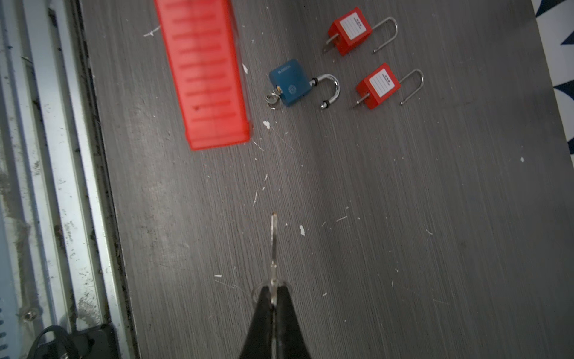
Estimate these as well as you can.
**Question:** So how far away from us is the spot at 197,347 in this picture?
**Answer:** 9.1 in

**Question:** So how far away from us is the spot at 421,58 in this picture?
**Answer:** 12.3 in

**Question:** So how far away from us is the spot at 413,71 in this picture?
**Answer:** 12.1 in

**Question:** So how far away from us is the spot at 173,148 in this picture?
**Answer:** 9.6 in

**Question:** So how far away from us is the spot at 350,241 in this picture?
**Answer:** 10.7 in

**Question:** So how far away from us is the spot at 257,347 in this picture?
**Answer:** 2.4 in

